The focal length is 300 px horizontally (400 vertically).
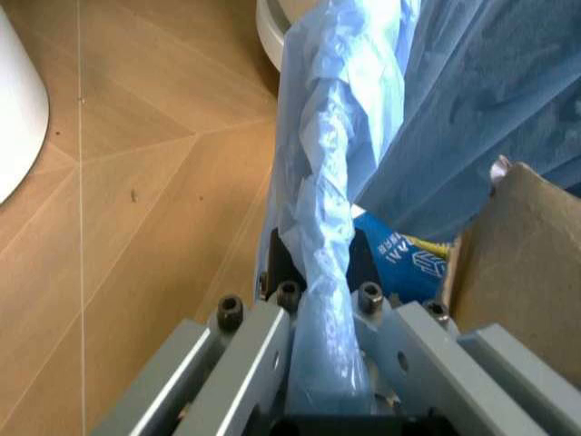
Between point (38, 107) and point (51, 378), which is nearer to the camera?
point (51, 378)

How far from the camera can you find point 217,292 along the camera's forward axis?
0.447 metres

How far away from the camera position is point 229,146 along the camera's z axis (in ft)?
1.802

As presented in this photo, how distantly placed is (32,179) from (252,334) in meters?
0.584

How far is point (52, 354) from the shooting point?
0.394m

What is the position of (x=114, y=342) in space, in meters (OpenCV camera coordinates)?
(-0.244, 0.131, 0.408)

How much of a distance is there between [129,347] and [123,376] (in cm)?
2.9

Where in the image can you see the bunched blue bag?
(328,227)

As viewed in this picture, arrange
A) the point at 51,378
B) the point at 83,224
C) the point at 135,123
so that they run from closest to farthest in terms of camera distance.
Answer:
the point at 51,378 < the point at 83,224 < the point at 135,123

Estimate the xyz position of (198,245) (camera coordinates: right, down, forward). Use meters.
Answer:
(-0.146, 0.033, 0.470)

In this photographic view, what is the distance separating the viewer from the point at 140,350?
40.9 centimetres

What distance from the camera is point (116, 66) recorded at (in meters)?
0.591

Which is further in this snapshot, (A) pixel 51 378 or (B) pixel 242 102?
(B) pixel 242 102

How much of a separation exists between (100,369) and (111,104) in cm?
36.3

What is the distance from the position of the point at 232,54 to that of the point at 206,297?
16.06 inches

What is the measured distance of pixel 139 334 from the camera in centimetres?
41.4

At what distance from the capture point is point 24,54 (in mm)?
487

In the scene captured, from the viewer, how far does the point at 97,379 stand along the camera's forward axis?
1.288ft
